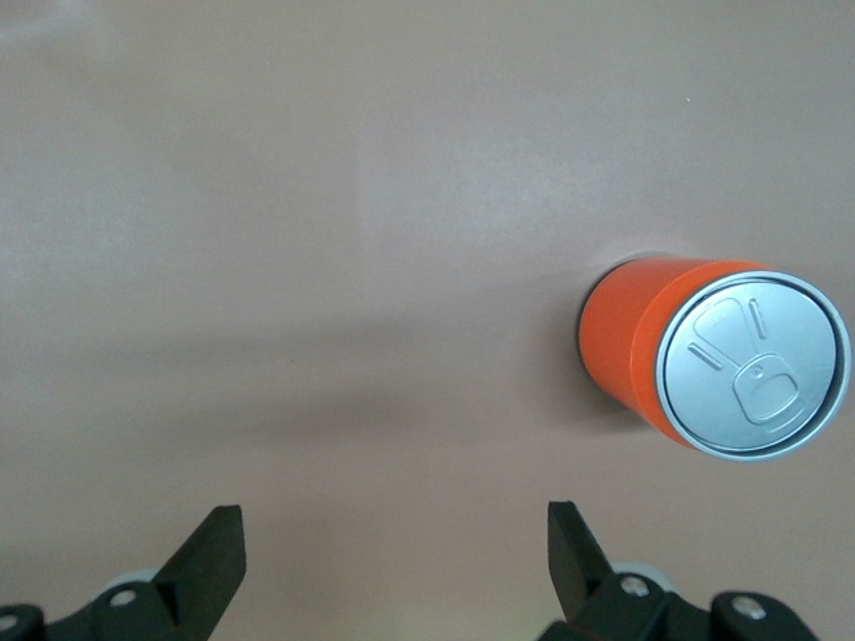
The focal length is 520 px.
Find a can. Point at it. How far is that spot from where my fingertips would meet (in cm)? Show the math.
Where the fingertips would meet: at (396, 510), depth ≈ 16.4 cm
Can: at (728, 353), depth ≈ 43.6 cm
Forward = object depth − fingertip depth = 43.6 − 16.4 = 27.2 cm
Right of the fingertips ≈ 26.4 cm
Down from the fingertips ≈ -3.4 cm
Total distance = √(forward² + right² + down²) = √(27.2² + 26.4² + (-3.4)²) = 38.1 cm
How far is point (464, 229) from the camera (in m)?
0.617
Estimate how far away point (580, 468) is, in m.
0.662
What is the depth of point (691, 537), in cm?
67.5
